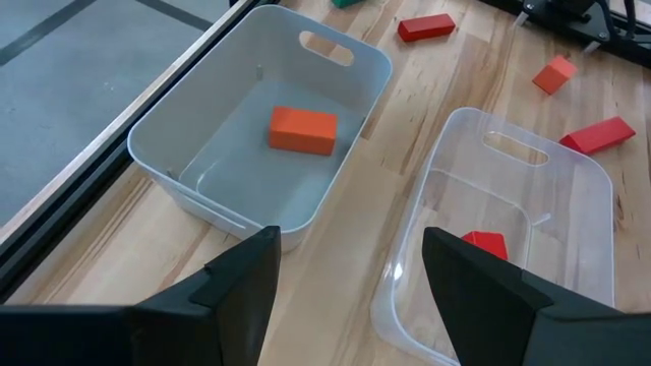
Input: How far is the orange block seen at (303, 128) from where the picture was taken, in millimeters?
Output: About 304 mm from the camera.
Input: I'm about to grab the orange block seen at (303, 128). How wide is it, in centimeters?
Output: Maybe 3.9 cm.
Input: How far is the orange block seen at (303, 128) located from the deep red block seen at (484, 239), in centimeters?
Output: Approximately 18.6 cm.
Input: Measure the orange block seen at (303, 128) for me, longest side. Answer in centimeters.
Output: About 5.9 cm, I think.
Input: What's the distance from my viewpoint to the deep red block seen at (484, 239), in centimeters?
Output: Roughly 27.9 cm from the viewpoint.
